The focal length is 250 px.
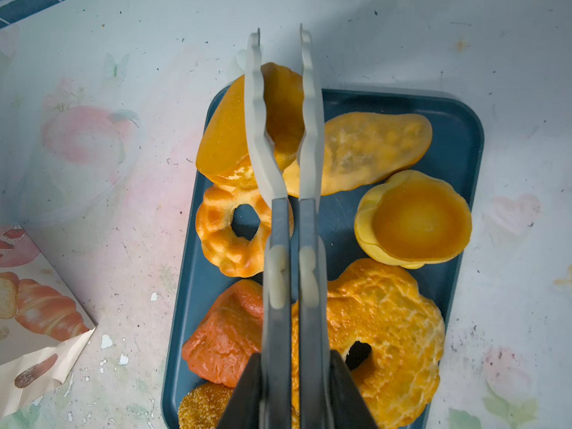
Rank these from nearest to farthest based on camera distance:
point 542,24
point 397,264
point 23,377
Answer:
point 397,264 → point 542,24 → point 23,377

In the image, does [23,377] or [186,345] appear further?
[23,377]

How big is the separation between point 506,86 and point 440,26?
3.02 inches

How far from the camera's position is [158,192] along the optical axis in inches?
12.25

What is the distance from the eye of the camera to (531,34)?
0.679ft

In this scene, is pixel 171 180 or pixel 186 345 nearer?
pixel 186 345

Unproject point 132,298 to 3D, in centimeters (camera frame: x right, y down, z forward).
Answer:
(-19.6, 10.2, 31.8)

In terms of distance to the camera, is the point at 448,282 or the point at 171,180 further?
the point at 171,180

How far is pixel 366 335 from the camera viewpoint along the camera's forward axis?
18.3cm

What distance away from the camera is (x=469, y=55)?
0.219 metres

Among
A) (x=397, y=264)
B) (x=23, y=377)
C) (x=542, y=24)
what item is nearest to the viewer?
(x=397, y=264)

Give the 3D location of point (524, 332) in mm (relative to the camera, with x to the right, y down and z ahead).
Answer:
(200, 92, 198)

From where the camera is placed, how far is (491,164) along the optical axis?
0.692 ft

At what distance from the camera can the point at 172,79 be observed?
310mm

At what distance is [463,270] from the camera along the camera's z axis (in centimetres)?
21.4

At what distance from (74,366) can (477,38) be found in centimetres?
59.0

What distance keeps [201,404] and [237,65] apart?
337mm

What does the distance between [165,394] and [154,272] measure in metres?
0.135

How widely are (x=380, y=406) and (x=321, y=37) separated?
31.9 cm

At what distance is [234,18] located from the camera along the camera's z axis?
288mm

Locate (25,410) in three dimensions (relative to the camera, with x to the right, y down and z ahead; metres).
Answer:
(-0.392, 0.275, 0.369)

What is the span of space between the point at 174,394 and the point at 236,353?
145mm

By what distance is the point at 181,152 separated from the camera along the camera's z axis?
0.303 meters
